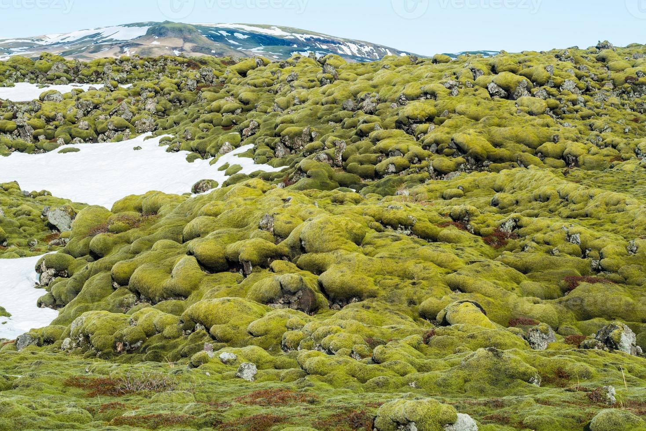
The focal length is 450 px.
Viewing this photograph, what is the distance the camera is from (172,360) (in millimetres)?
28078

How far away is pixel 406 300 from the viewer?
34.4 metres

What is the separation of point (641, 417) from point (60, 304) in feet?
167

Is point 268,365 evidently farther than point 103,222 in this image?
No

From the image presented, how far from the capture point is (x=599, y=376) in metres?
19.2

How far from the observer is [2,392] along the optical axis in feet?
59.2

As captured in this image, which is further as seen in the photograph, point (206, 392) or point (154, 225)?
point (154, 225)

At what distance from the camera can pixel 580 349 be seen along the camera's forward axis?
76.4 ft

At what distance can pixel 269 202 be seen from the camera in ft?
165

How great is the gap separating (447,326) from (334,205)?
27983 mm

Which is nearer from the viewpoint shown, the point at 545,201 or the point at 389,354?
the point at 389,354

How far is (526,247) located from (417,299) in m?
16.2

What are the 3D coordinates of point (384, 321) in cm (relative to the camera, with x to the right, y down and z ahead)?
(415, 716, 3062)

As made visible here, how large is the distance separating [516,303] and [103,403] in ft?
93.0

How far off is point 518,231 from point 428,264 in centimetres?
1495

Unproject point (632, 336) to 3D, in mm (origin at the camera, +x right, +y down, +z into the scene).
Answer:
(17305, 6747, 25375)

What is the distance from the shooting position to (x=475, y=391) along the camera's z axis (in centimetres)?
1862

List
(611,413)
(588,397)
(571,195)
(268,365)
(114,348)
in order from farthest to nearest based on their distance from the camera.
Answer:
(571,195), (114,348), (268,365), (588,397), (611,413)

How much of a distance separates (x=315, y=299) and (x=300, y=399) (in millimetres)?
16183

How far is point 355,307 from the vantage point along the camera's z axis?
107 feet

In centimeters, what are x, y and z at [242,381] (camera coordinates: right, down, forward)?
(-384, 790, 2155)

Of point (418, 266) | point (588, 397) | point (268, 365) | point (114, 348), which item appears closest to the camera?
point (588, 397)

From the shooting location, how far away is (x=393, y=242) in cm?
4291
